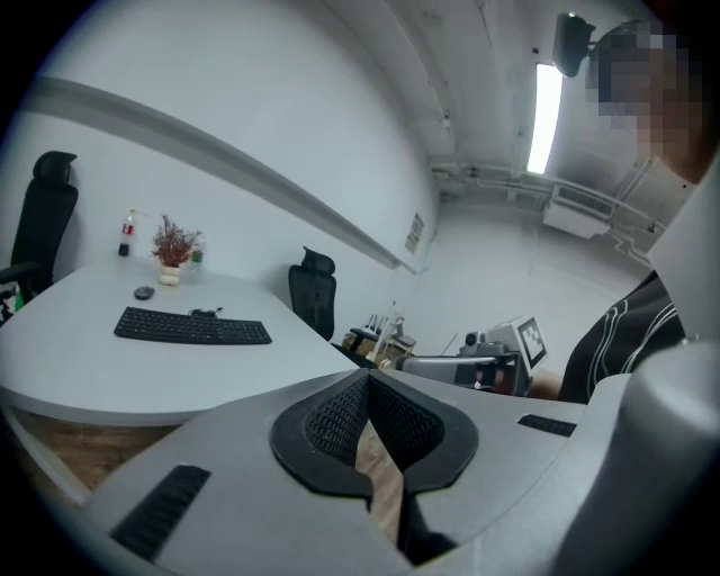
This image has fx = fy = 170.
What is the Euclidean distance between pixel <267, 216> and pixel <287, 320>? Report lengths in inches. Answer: ~30.7 in
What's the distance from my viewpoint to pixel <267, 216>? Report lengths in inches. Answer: ~40.8 in
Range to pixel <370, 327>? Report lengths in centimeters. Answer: ~238.4 cm
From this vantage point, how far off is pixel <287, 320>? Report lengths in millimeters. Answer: ~733 mm
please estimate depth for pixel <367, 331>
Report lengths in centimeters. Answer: ~225.2 cm
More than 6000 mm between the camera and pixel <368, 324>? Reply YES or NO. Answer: NO
